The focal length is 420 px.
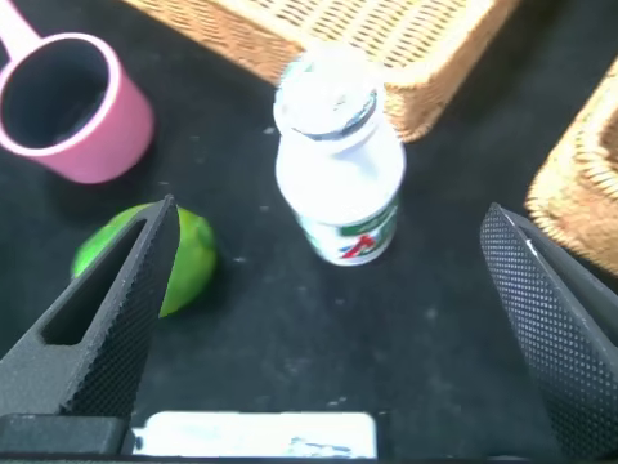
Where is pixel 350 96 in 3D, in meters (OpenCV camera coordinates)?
(0.012, -0.039, 0.122)

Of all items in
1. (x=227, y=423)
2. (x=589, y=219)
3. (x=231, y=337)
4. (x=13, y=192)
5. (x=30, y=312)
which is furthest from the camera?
(x=13, y=192)

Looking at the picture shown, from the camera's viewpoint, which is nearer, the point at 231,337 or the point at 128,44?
the point at 231,337

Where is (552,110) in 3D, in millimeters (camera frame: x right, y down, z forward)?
(150, -75, 260)

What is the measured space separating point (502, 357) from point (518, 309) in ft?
0.456

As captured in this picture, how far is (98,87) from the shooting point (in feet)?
1.024

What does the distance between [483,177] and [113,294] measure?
0.746 ft

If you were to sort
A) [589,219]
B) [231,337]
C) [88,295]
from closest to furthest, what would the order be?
[88,295] → [589,219] → [231,337]

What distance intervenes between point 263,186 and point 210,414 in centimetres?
14.2

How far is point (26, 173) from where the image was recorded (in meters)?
0.304

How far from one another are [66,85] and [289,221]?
195mm

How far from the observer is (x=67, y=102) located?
308 millimetres

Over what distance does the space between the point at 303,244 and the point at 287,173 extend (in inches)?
4.16

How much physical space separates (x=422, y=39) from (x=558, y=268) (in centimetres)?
23.1

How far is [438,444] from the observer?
0.717 feet

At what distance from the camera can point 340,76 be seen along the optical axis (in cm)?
12.4

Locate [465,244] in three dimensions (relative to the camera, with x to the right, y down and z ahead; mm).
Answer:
(91, 7, 246)

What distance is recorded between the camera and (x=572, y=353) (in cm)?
8.4

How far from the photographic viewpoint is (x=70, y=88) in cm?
30.3

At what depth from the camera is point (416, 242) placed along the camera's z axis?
25.0 cm

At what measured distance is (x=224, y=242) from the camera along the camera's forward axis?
0.268 metres

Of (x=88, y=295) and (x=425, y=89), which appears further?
(x=425, y=89)
